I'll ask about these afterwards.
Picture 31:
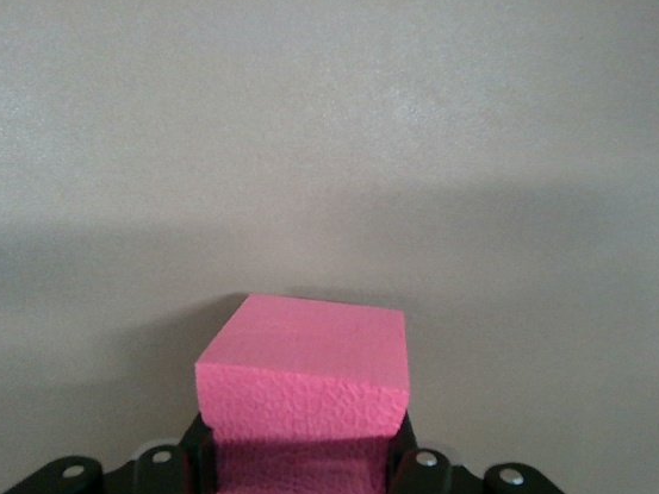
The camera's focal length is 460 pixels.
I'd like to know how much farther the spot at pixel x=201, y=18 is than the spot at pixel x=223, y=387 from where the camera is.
55 mm
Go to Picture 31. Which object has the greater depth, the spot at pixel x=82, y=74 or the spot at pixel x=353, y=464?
the spot at pixel x=82, y=74
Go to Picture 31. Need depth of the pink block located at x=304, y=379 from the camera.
121 mm
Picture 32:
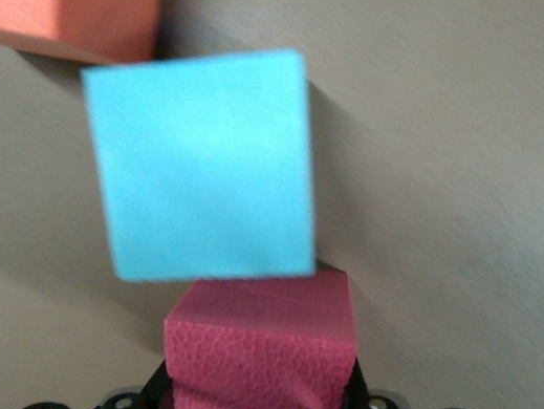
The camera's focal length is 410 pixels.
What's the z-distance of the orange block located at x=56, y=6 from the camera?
108 mm
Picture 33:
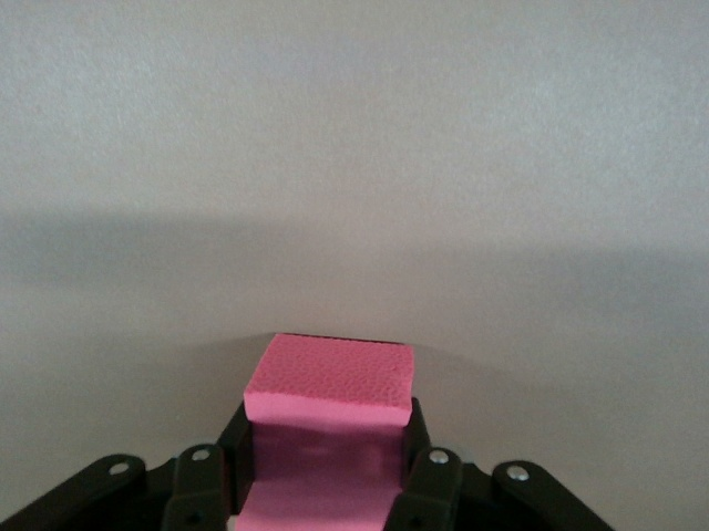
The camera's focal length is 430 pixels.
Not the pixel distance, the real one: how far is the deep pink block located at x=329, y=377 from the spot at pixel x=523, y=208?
105 mm
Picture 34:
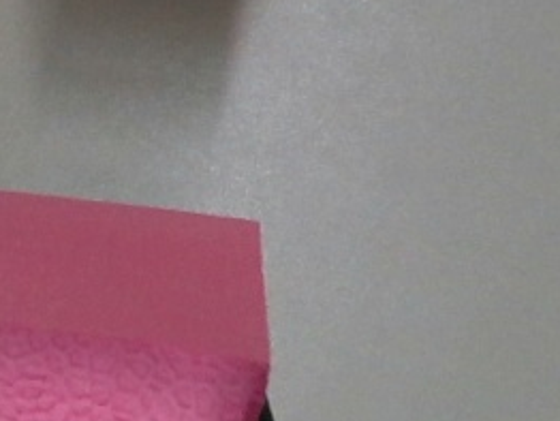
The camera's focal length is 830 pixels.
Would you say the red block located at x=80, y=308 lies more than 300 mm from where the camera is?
no
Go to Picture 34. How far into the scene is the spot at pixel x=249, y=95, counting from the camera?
265 mm
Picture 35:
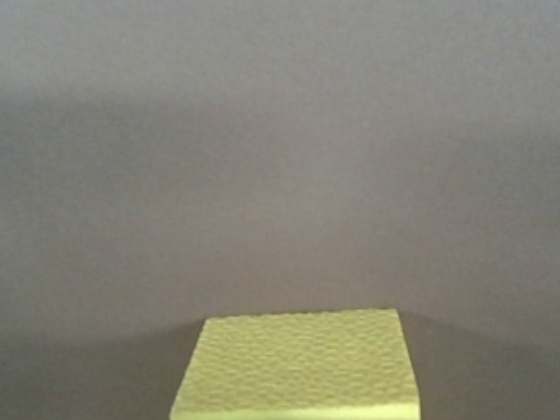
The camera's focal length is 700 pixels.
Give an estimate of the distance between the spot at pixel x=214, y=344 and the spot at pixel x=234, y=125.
62 mm
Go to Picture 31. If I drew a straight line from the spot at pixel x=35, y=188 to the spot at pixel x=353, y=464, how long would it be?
156 mm
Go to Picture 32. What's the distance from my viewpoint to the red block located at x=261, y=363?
120 mm
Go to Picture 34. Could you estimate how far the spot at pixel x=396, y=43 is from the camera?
258 mm
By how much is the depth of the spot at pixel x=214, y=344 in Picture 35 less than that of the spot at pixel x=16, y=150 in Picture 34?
74 mm
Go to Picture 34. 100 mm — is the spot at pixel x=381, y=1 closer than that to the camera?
no
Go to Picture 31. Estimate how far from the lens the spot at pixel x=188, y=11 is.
178 mm
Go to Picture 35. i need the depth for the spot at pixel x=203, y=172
206 mm
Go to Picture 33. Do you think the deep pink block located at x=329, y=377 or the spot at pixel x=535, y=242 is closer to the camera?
the deep pink block located at x=329, y=377
